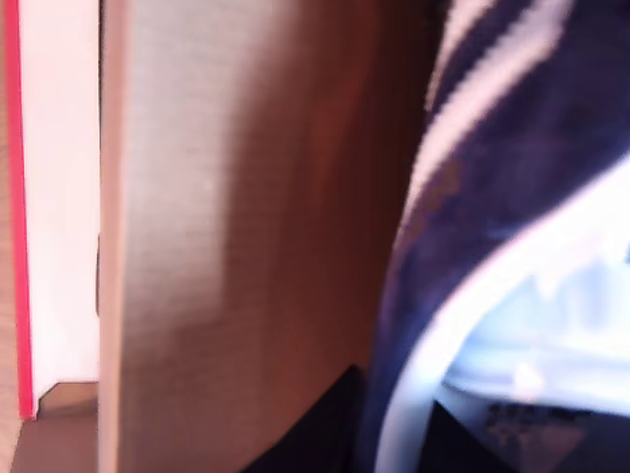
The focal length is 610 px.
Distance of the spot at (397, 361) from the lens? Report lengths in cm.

It's about 8.4 cm away.

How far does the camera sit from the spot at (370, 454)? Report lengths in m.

Looks like 0.090 m.

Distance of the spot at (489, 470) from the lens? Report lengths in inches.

The spot at (489, 470) sits about 3.3 in away.

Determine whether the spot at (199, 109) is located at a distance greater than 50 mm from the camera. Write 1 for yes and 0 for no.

1

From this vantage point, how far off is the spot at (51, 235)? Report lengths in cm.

Estimated at 31.4 cm.

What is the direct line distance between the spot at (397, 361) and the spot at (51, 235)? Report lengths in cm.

27.0 cm

